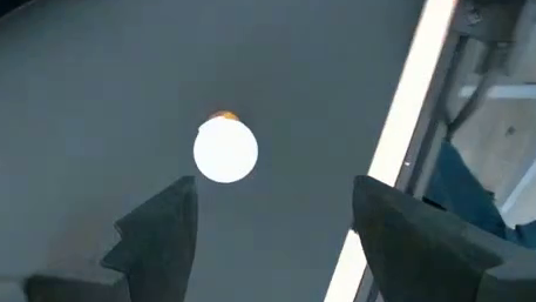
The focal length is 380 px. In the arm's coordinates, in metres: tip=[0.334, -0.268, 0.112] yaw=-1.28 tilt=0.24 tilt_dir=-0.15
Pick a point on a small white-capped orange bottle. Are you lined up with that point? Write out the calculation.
Small white-capped orange bottle: pixel (225, 151)
Where the gripper would land: (250, 158)
Offset right in the image ≈ -0.011 m
Offset up in the image ≈ 0.003 m
Image right, in the arm's axes = (cos(yaw), sin(yaw)) = (cos(-1.28), sin(-1.28)) = (0.287, -0.958)
Image up, in the arm's axes = (-sin(yaw), cos(yaw)) = (0.958, 0.287)
Move = offset right · image right + offset up · image up = -0.011 · (0.287, -0.958) + 0.003 · (0.958, 0.287) = (0.000, 0.011) m
Goal = tip + move = (0.334, -0.268) + (0.000, 0.011) = (0.334, -0.257) m
Length of the move = √(0.000² + 0.011²) = 0.011 m
Lined up (within 0.02 m)? 0.011 < 0.02, so yes
